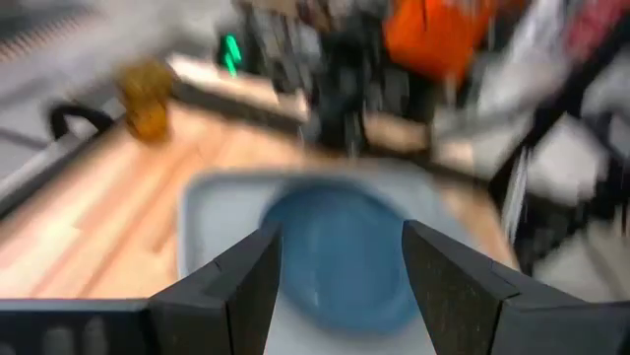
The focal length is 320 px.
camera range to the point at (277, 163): 593 mm
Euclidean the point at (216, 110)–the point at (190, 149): 129 mm
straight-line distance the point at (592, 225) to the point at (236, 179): 812 mm
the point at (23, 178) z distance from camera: 414 mm
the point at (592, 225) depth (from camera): 737 mm
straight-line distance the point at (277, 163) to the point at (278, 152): 32 mm
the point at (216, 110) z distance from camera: 655 mm
